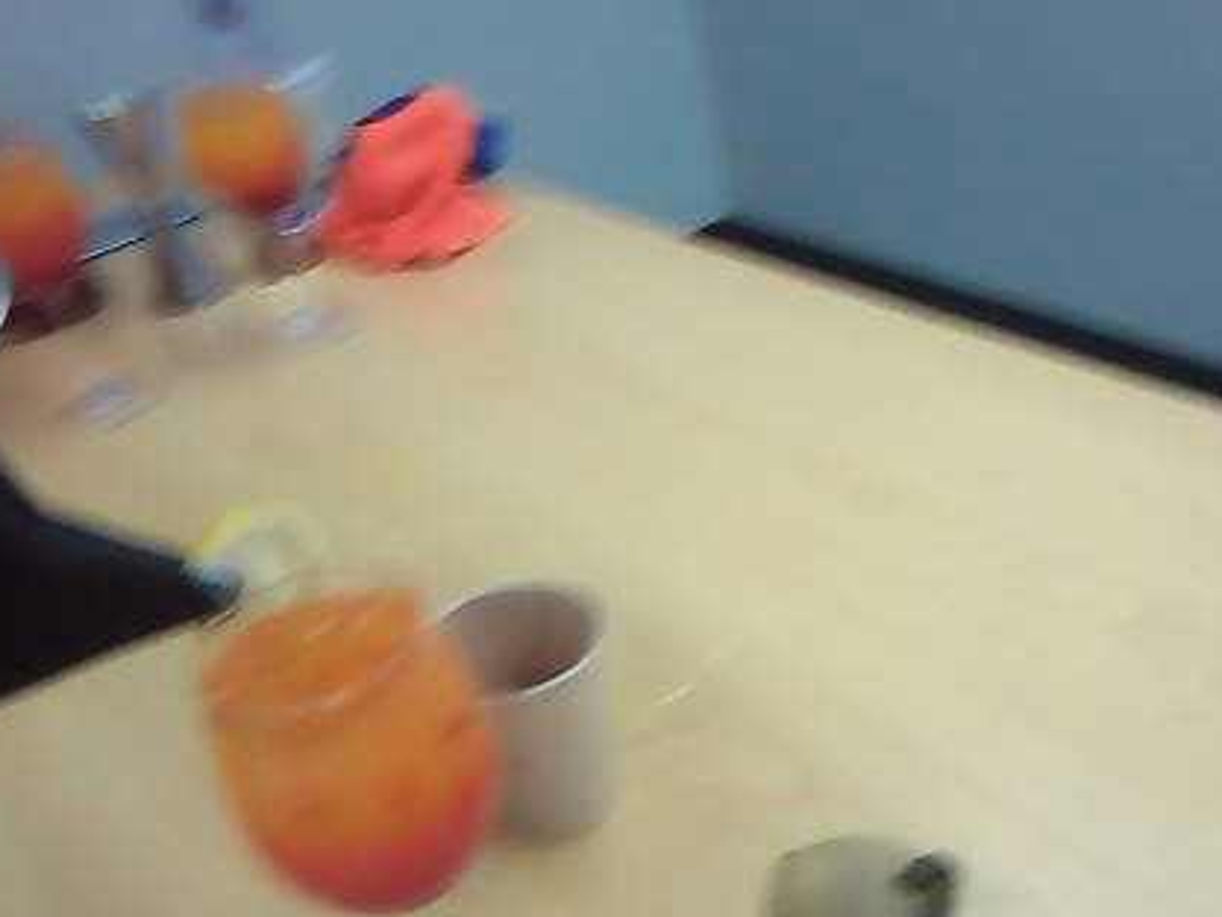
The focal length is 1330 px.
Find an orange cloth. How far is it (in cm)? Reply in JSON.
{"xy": [403, 204], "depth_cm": 111.7}
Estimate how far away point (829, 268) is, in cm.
260.1
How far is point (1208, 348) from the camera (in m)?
2.03
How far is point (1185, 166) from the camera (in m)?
1.88
